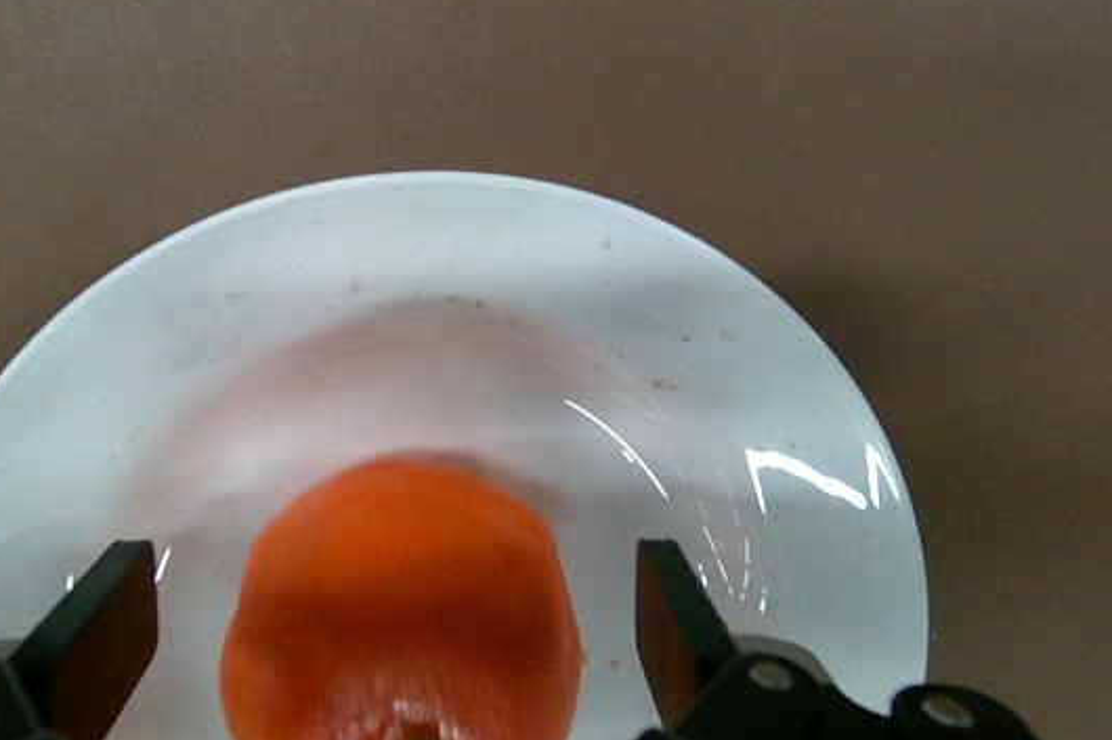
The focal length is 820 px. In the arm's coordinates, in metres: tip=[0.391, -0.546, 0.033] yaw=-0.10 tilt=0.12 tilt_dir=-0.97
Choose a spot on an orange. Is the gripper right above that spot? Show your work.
Orange: at (403, 602)
Spot straight below the gripper: (398, 557)
Offset right in the picture ≈ 0.000 m
Offset up in the picture ≈ -0.004 m
Picture right, in the arm's axes = (cos(yaw), sin(yaw)) = (cos(-0.10), sin(-0.10)) = (0.995, -0.100)
Picture up, in the arm's axes = (-sin(yaw), cos(yaw)) = (0.100, 0.995)
Move = offset right · picture right + offset up · picture up = 0.000 · (0.995, -0.100) + (-0.004) · (0.100, 0.995) = (0.000, -0.004) m
Target = tip + move = (0.391, -0.546) + (0.000, -0.004) = (0.391, -0.550) m
Length of the move = √(0.000² + (-0.004)²) = 0.004 m
Lined up (within 0.02 m)? 0.004 < 0.02, so yes
